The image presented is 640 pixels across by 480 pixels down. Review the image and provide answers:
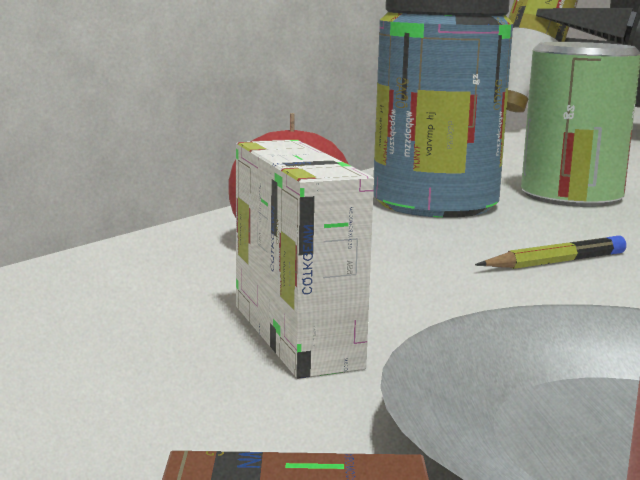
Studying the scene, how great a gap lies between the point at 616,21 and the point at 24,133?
1.847ft

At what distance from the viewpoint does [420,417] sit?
29.2 cm

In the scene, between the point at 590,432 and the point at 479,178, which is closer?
the point at 590,432

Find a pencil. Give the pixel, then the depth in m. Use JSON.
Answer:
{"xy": [557, 253], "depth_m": 0.511}

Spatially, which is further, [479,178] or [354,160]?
[354,160]

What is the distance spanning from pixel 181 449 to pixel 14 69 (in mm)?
478

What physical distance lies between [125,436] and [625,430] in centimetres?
17.0

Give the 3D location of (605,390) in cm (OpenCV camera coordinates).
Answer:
(10.7, 5.6, 34.4)

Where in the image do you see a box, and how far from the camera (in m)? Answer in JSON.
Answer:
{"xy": [304, 254], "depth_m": 0.344}

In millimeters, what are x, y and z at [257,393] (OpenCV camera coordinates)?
(-23, 57, 344)

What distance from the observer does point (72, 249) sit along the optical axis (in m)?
0.520

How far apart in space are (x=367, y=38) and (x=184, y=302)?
0.703 meters

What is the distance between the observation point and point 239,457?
0.817 ft

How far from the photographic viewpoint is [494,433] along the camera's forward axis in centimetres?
30.9

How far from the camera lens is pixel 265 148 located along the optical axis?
1.303 ft

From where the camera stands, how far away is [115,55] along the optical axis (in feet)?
2.537

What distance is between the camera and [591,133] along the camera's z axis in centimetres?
63.2

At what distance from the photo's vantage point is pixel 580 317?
381 millimetres

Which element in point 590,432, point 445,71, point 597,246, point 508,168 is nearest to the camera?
point 590,432
